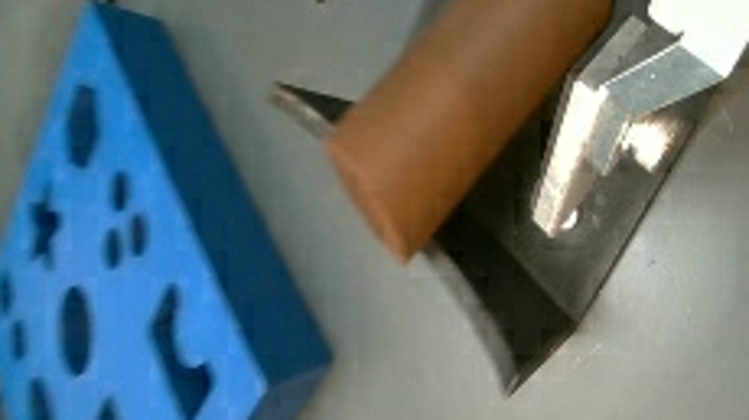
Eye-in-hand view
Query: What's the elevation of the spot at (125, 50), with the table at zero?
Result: It's 40 millimetres up.
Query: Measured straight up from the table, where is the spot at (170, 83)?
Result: Its height is 18 millimetres.
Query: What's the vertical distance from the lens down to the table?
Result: It's 215 millimetres up.
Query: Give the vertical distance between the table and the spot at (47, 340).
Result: Its height is 50 millimetres.
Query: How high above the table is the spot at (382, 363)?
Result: Its height is 0 millimetres.
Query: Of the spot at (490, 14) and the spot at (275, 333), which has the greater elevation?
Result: The spot at (490, 14) is higher.
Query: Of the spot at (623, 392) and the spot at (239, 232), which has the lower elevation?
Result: The spot at (623, 392) is lower.
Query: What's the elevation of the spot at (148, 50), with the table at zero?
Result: It's 23 millimetres up.
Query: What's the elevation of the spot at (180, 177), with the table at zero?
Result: It's 42 millimetres up.
